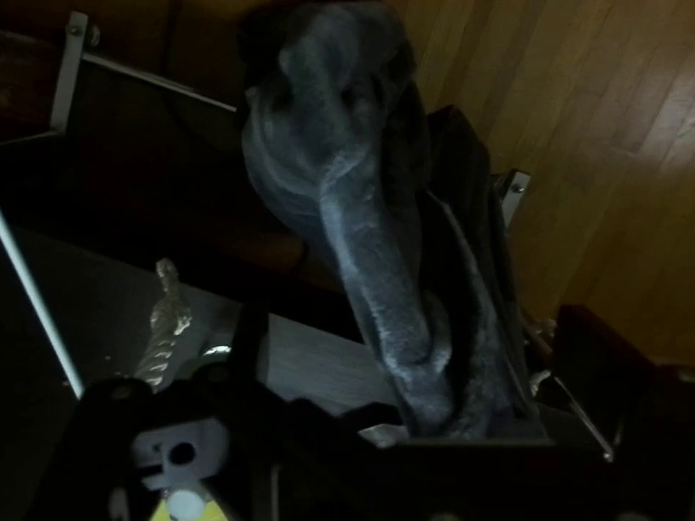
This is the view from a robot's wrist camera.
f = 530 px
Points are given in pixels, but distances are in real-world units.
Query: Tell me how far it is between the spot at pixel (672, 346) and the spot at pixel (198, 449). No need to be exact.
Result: roughly 1.19 metres
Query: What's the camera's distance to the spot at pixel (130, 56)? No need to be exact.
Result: roughly 0.84 metres
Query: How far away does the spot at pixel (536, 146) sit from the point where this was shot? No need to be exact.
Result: roughly 0.94 metres
